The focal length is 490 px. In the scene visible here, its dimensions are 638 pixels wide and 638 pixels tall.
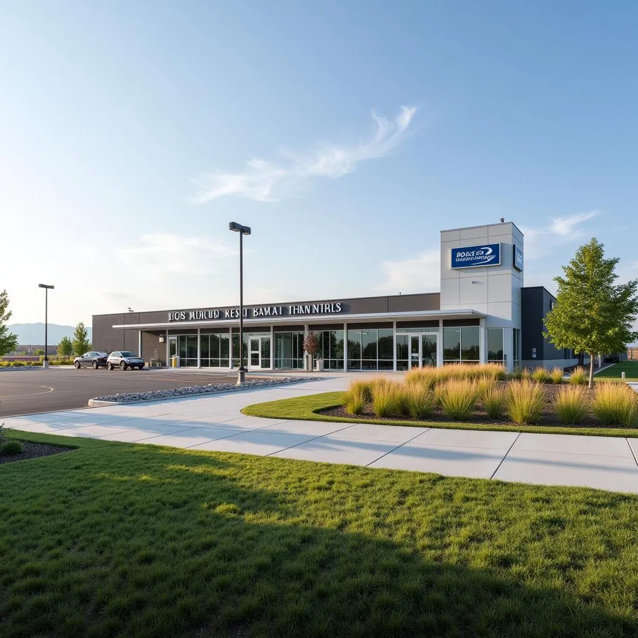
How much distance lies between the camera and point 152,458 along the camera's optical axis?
7569 millimetres

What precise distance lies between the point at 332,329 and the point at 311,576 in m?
34.0

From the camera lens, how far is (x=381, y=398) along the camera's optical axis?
12.1 meters

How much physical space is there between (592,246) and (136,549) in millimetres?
20847

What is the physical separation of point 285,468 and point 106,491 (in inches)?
91.5

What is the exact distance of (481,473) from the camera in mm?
6559

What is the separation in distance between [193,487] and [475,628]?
3.81 meters

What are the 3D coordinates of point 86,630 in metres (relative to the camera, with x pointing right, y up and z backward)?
(-1.49, -2.00, -3.14)

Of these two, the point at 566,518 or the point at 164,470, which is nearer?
the point at 566,518

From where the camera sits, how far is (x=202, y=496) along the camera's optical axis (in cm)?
560

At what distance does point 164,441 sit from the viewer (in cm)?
918

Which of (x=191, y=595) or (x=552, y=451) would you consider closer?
(x=191, y=595)

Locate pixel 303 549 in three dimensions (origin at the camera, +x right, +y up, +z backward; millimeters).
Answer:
(-135, -1960, -4160)

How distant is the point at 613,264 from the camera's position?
19586 millimetres

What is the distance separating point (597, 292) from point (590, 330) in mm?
1550

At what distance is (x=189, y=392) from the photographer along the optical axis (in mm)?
18538

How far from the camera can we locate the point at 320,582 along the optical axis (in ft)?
11.8

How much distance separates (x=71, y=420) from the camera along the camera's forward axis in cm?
1208

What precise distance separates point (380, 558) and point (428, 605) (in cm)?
68

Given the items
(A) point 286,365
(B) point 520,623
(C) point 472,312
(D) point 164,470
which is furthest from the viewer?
(A) point 286,365

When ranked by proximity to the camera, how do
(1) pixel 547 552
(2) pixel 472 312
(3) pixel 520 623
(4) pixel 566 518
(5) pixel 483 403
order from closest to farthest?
(3) pixel 520 623 < (1) pixel 547 552 < (4) pixel 566 518 < (5) pixel 483 403 < (2) pixel 472 312

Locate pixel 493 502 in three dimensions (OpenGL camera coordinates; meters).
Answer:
(1.86, -1.96, -5.22)

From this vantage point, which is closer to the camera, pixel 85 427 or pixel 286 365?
pixel 85 427
